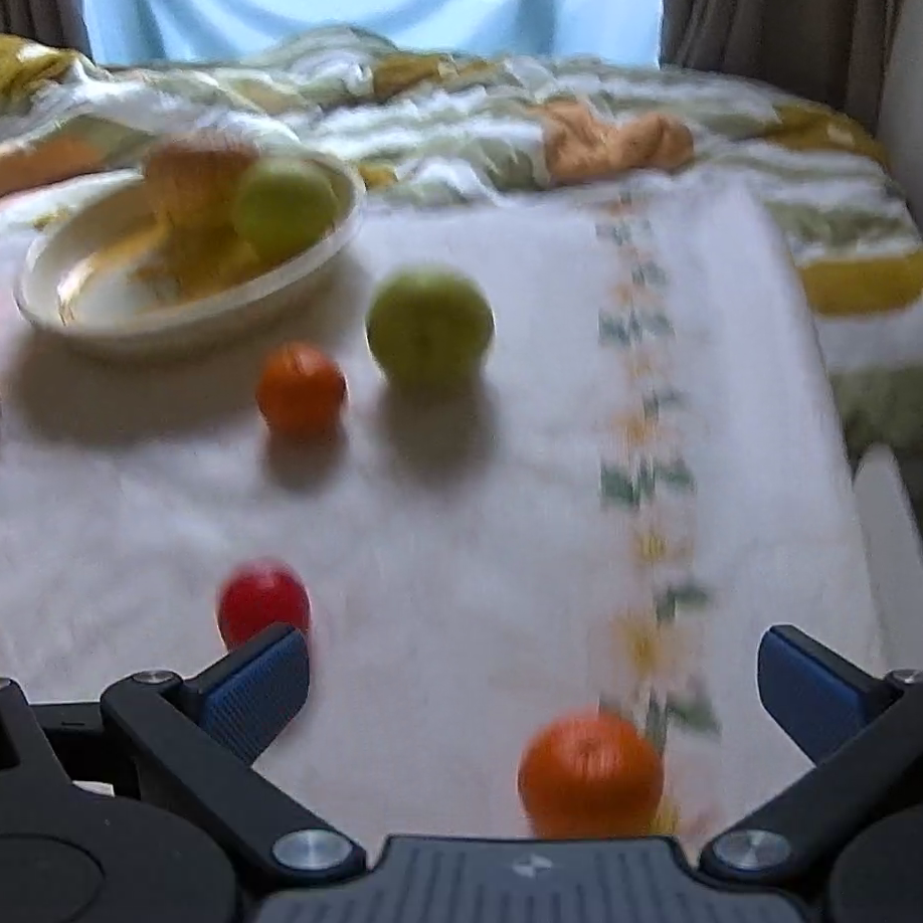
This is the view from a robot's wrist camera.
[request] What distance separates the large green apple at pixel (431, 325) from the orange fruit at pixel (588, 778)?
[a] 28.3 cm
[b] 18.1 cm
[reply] b
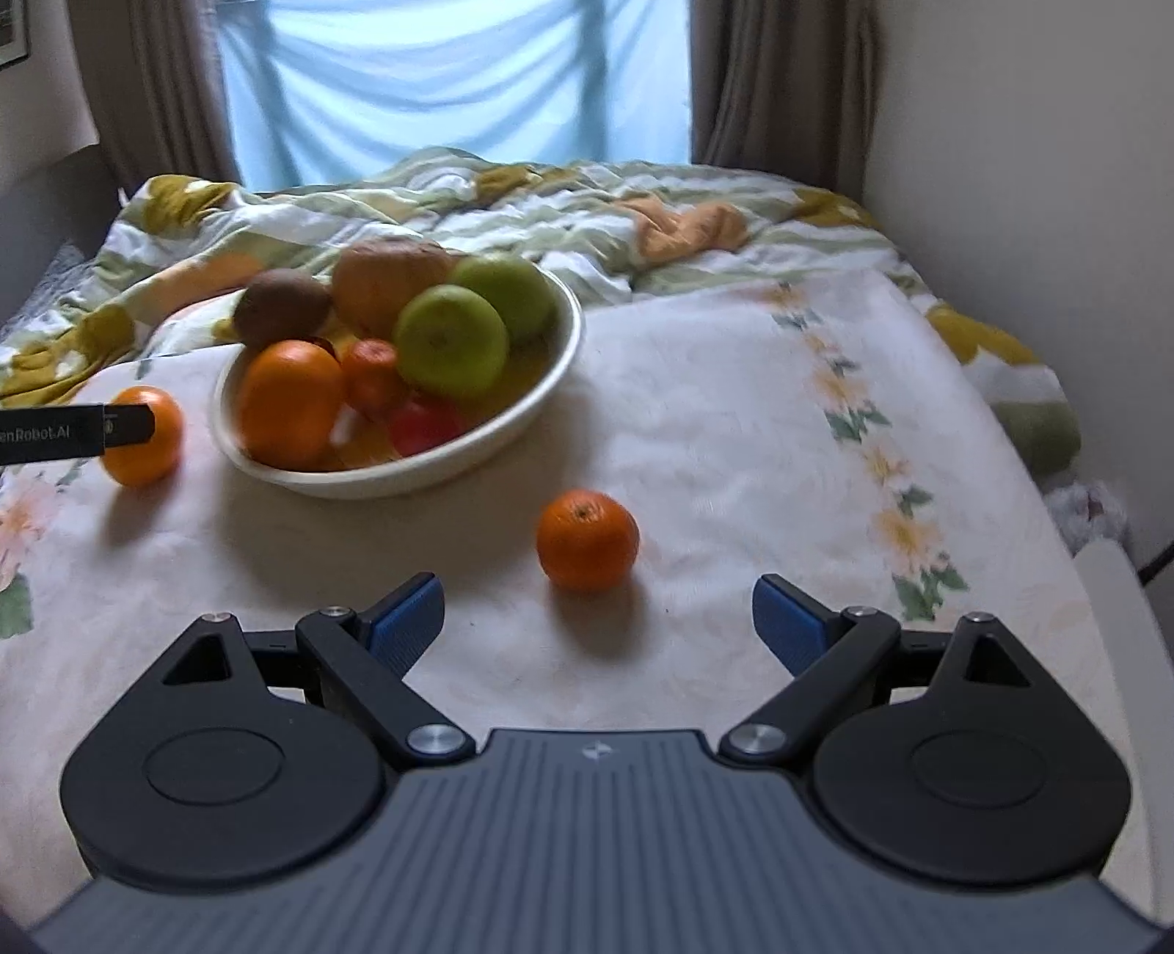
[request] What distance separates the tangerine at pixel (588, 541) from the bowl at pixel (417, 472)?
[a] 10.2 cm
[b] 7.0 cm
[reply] b
